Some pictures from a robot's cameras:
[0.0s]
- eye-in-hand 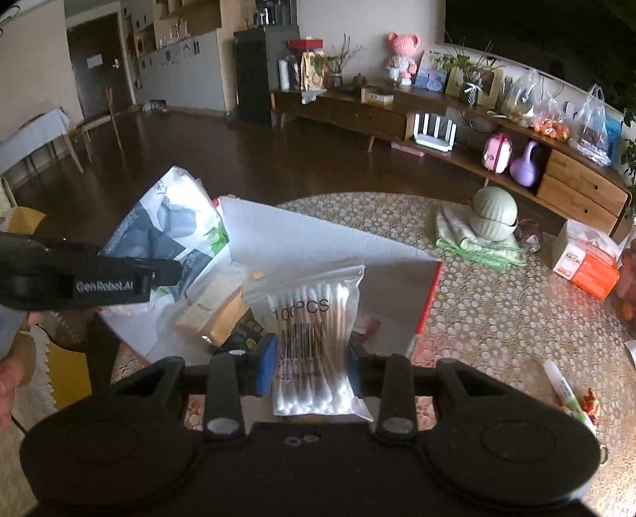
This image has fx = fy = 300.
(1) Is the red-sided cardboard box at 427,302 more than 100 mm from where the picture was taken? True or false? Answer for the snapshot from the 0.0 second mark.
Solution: true
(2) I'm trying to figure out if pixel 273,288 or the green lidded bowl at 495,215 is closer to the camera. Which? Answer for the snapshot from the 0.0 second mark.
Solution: pixel 273,288
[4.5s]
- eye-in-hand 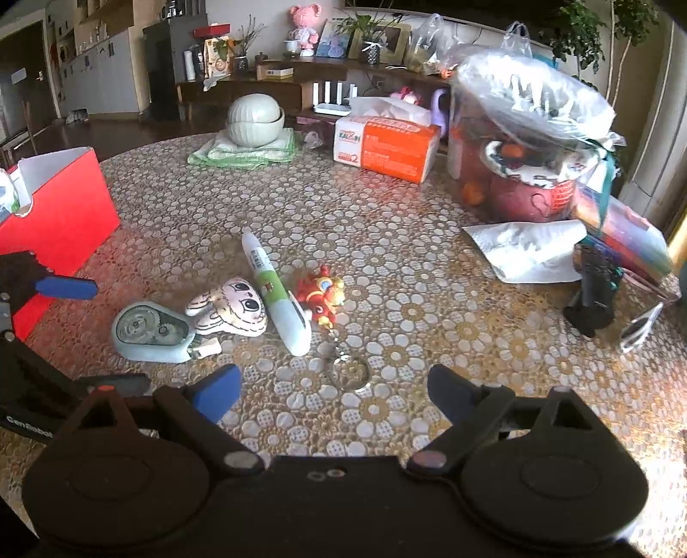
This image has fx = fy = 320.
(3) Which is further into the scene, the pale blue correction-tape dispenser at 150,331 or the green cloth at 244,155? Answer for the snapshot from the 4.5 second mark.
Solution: the green cloth
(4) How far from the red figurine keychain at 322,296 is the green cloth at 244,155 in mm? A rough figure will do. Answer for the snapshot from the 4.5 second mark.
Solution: about 299 mm
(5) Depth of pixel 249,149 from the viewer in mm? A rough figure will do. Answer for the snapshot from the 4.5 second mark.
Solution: about 443 mm
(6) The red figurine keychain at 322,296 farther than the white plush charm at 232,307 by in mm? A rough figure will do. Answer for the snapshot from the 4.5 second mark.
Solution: about 34 mm
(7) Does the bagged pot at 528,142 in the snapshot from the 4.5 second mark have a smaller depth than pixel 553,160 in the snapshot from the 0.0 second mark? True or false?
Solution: true
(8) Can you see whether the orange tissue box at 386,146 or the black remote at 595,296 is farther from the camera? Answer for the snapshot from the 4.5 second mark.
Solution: the orange tissue box
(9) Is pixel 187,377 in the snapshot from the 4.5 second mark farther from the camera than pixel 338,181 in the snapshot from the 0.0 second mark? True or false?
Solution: false
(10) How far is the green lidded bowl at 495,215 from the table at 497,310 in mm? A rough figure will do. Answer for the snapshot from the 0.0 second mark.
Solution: about 153 mm
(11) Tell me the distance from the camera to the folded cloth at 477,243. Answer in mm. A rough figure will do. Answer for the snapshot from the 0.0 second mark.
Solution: about 428 mm
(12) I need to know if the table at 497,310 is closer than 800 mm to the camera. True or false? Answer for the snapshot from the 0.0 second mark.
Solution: true
